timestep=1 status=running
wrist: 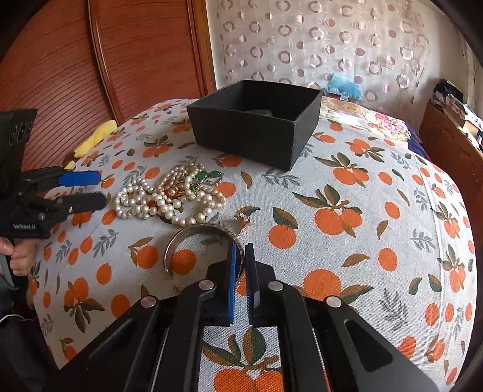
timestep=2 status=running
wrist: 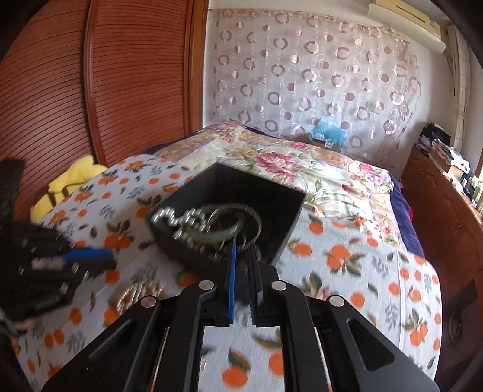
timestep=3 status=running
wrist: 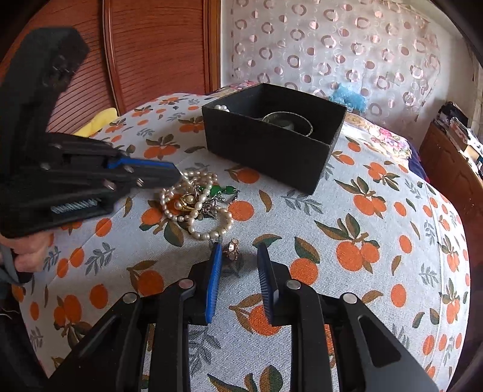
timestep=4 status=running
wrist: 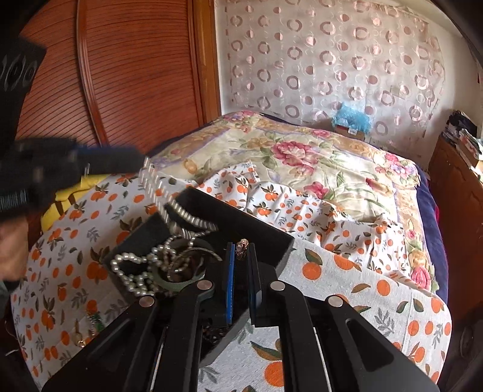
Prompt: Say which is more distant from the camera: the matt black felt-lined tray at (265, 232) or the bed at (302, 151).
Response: The bed

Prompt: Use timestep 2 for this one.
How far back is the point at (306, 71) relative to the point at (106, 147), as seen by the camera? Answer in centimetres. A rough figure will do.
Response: Approximately 71 cm

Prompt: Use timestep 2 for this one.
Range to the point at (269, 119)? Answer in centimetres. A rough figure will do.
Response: Approximately 190 cm

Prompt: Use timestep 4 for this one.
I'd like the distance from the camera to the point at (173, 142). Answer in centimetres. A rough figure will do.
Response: Approximately 95 cm

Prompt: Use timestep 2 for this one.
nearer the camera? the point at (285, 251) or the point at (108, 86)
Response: The point at (285, 251)

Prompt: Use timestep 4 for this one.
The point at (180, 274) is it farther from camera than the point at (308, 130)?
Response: Nope

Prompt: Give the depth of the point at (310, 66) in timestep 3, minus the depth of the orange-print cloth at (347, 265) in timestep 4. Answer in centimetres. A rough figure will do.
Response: 125 cm

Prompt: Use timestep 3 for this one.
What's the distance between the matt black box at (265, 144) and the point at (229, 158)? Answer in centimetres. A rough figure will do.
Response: Approximately 5 cm

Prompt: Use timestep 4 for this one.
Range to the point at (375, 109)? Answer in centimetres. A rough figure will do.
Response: Approximately 124 cm

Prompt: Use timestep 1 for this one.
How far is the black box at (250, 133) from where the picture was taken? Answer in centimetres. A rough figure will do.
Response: Approximately 17 cm

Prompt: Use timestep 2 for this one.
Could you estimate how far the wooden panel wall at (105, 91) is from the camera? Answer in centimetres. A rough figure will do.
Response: Approximately 58 cm

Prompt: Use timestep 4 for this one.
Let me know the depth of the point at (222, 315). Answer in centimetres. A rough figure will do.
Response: Approximately 7 cm

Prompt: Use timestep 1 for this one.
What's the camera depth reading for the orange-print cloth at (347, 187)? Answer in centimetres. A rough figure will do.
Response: Approximately 16 cm

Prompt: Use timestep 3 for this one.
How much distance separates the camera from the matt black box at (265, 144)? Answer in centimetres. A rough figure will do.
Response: Approximately 16 cm

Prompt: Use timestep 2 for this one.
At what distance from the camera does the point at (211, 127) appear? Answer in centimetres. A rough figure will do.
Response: Approximately 134 cm

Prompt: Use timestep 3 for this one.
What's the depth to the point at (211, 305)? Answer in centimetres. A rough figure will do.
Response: Approximately 7 cm

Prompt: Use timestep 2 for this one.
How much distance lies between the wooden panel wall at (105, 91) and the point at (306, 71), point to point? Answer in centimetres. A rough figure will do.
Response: Approximately 173 cm

